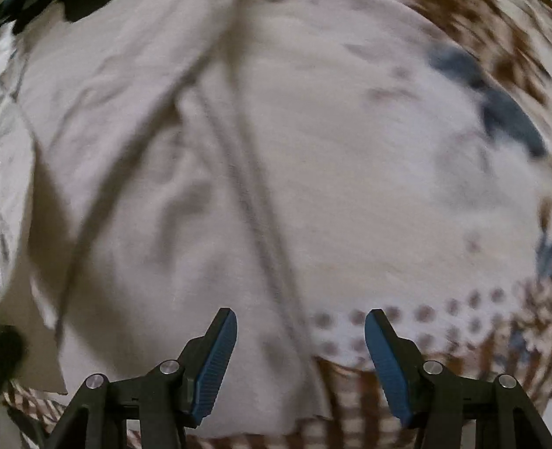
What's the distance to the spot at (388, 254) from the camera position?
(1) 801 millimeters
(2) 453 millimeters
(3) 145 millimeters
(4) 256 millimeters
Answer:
(3) 145 millimeters
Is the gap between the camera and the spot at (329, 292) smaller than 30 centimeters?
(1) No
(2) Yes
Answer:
(2) Yes
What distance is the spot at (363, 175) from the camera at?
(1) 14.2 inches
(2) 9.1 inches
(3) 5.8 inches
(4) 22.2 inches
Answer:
(3) 5.8 inches
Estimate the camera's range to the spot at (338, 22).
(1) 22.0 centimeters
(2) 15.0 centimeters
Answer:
(2) 15.0 centimeters
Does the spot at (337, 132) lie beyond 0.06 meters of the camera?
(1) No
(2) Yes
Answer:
(2) Yes
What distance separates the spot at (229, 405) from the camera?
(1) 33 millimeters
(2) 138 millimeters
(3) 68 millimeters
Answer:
(2) 138 millimeters
